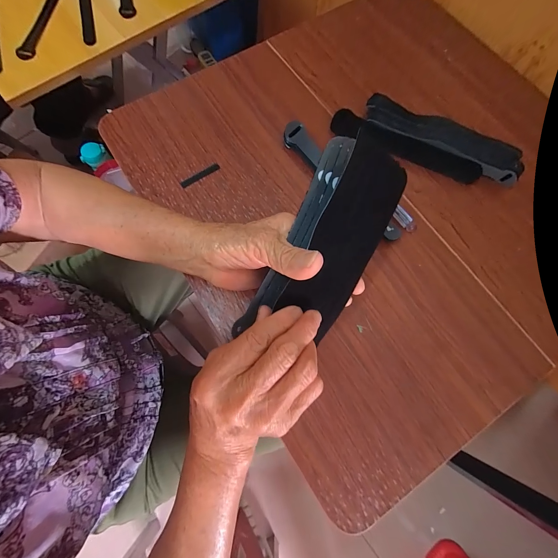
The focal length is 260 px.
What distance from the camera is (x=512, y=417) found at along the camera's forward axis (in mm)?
868

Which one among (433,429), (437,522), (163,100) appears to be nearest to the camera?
(433,429)

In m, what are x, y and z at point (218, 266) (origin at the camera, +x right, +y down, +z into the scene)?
(-0.049, -0.010, 0.214)

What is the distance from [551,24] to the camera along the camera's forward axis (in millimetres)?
371

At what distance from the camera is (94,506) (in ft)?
0.705

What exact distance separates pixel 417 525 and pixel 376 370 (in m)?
0.771

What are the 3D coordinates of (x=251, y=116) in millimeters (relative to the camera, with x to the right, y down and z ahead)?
(-39, -231, 372)

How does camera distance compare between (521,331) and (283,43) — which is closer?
(521,331)

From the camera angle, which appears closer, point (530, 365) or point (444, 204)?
point (530, 365)

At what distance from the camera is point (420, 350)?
28.8 centimetres

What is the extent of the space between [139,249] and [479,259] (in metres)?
0.380

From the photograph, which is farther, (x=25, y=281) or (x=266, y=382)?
(x=25, y=281)

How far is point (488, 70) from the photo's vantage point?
16.08 inches

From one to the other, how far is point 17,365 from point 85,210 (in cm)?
13.6

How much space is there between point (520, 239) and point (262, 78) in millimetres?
412

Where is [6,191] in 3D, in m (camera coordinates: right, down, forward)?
(-0.225, -0.072, 0.216)

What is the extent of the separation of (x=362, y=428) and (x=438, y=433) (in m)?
0.077

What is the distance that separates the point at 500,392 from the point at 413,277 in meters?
0.147

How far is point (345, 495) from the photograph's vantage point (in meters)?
0.252

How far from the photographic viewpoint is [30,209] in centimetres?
23.9

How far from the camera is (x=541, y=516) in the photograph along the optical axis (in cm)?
32.6

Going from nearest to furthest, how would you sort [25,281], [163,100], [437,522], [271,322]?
[271,322], [25,281], [163,100], [437,522]

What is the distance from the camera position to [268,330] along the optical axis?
187 mm
